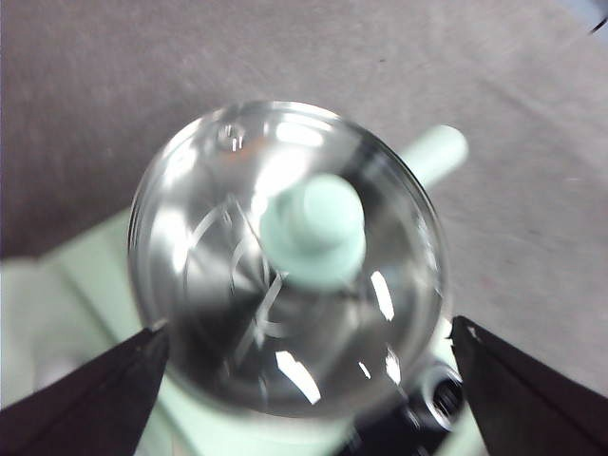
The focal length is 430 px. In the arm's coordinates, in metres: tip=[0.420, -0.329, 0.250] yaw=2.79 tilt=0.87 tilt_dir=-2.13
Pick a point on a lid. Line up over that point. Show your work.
Lid: pixel (286, 244)
Going straight down, the gripper lands at: (272, 375)
Gap right in the picture ≈ -0.002 m
Gap up in the picture ≈ 0.046 m
Picture right, in the arm's axes = (cos(yaw), sin(yaw)) = (cos(2.79), sin(2.79)) = (-0.939, 0.344)
Picture up, in the arm's axes = (-sin(yaw), cos(yaw)) = (-0.344, -0.939)
Move = gap right * picture right + gap up * picture up = -0.002 * (-0.939, 0.344) + 0.046 * (-0.344, -0.939) = (-0.014, -0.044) m
Target = tip + move = (0.420, -0.329) + (-0.014, -0.044) = (0.406, -0.373) m
Distance to move = sqrt((-0.014)^2 + (-0.044)^2) = 0.046 m
Lined up before the move (within 0.02 m)? 0.046 >= 0.02, so no
